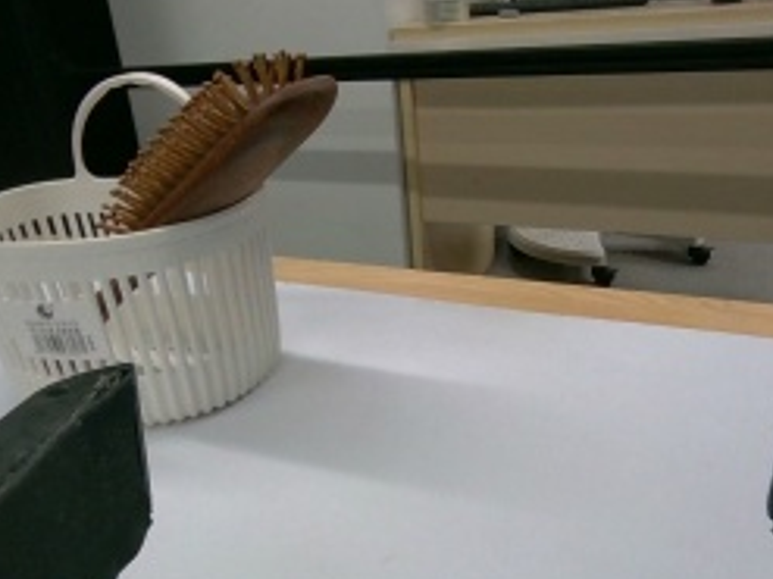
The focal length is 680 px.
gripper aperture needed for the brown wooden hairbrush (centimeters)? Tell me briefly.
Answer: Something like 4.5 centimeters.
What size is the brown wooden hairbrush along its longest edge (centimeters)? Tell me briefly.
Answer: About 10.3 centimeters.
